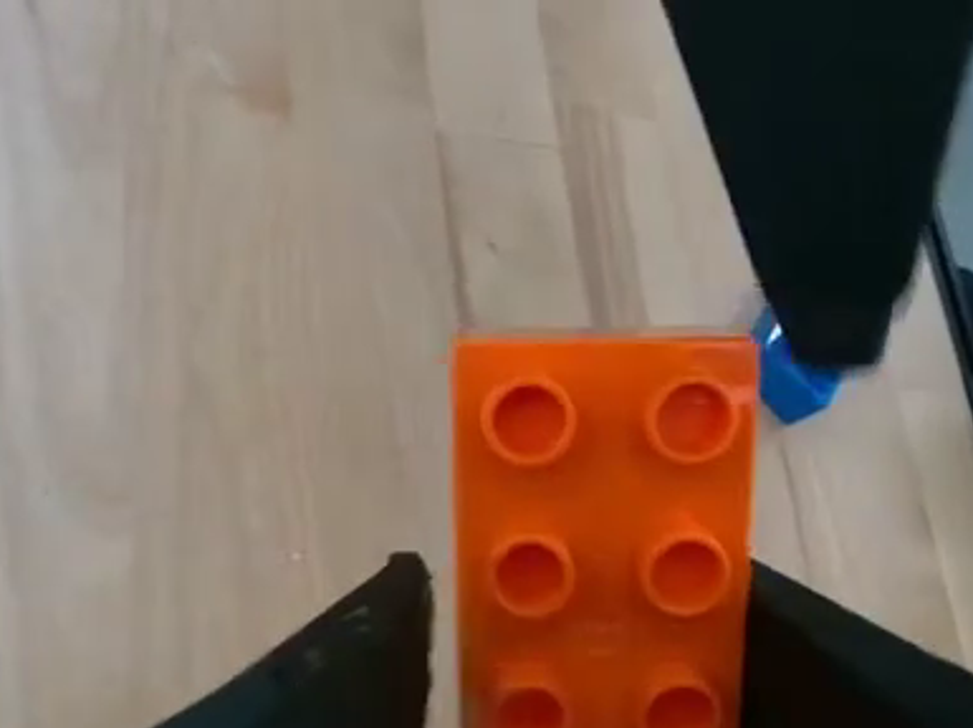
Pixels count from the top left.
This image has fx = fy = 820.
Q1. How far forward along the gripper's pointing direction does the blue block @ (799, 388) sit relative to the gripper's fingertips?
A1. The blue block @ (799, 388) is 0.179 metres ahead.

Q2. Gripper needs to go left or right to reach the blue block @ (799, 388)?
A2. Right.

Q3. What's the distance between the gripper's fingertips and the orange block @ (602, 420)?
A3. Around 0.035 metres to the orange block @ (602, 420).

